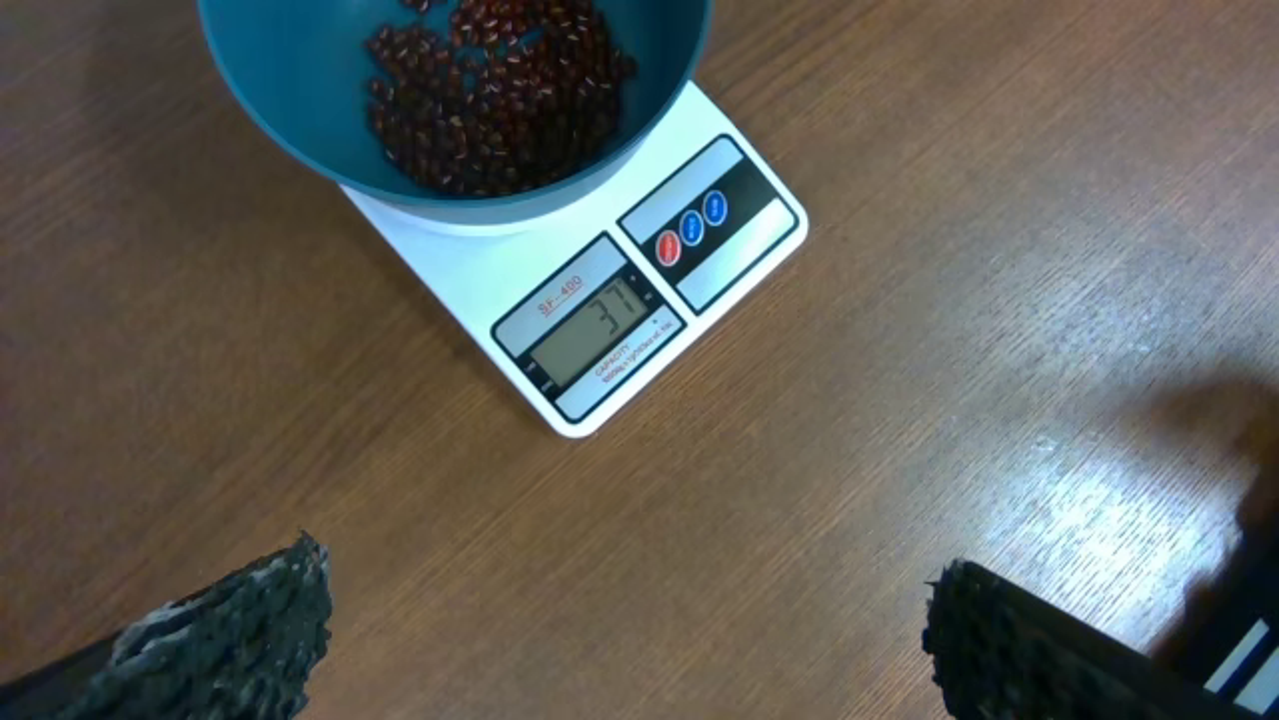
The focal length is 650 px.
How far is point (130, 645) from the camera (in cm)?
6.5
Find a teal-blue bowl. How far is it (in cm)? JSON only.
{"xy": [286, 43], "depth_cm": 24.0}
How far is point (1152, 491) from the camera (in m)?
0.312
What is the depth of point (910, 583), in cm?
29.7
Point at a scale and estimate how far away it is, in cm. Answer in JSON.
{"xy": [584, 293], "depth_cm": 28.5}
